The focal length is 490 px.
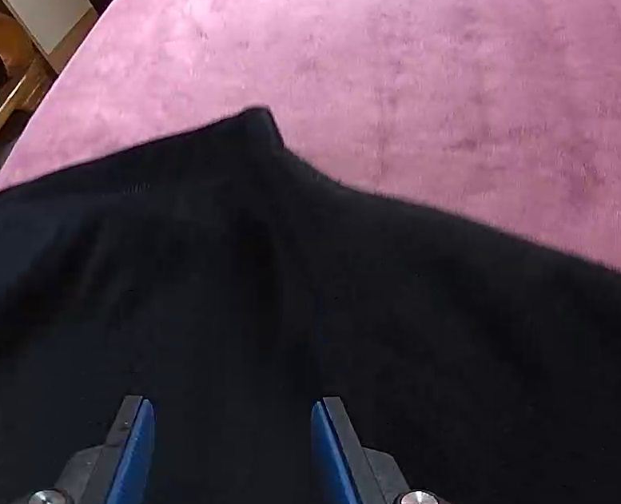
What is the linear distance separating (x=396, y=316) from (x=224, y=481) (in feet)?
0.280

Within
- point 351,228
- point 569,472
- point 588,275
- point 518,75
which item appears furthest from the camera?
point 518,75

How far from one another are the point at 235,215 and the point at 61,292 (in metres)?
0.094

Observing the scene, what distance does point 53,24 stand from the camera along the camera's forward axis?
3.975ft

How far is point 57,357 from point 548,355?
204 millimetres

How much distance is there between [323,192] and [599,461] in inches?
5.99

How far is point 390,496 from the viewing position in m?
0.078

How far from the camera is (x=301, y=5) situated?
1.022 feet

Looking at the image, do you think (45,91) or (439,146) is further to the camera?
(45,91)

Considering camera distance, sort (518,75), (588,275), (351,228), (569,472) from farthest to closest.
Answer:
1. (518,75)
2. (351,228)
3. (588,275)
4. (569,472)

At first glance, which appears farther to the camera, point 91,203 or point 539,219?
point 91,203

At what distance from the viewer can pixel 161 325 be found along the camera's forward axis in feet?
0.641

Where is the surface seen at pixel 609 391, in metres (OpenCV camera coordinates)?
(0.107, 0.046, 0.145)

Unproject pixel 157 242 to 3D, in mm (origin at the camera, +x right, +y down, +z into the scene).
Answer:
(-69, -5, 216)

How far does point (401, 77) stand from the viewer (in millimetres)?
249

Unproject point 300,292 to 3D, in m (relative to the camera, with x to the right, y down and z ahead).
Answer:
(-0.004, 0.016, 0.189)

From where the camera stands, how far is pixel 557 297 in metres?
0.163

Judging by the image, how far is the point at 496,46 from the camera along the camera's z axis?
248 millimetres

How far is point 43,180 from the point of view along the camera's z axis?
260 millimetres

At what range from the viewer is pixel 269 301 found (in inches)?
7.53

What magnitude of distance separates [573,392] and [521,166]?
103 millimetres

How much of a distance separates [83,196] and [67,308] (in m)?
0.067
